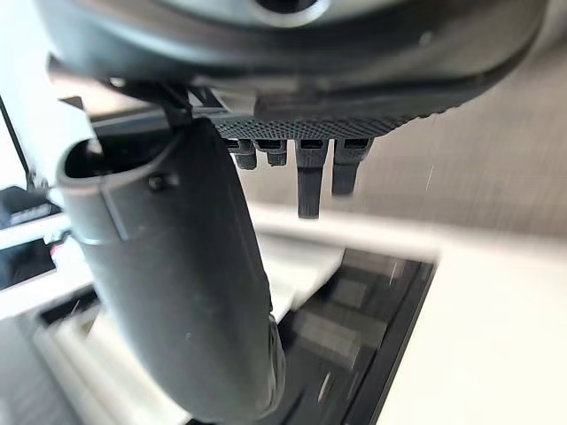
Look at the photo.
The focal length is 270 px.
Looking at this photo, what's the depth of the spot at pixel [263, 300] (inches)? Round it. 3
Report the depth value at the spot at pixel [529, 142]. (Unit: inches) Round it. 20
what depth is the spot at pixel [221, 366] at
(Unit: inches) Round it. 3
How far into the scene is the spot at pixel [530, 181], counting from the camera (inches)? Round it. 21
